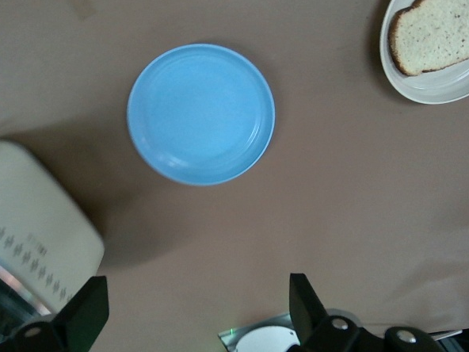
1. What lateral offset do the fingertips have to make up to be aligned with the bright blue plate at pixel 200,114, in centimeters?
left by 1.8
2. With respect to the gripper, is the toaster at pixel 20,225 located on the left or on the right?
left
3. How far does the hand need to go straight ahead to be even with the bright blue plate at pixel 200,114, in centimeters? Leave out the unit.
28.0
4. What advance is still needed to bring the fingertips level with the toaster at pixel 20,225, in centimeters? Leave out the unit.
19.4
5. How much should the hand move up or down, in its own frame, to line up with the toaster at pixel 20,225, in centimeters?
down by 2.7
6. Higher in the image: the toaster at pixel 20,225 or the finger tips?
the toaster at pixel 20,225
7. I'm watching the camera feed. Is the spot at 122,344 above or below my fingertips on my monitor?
below
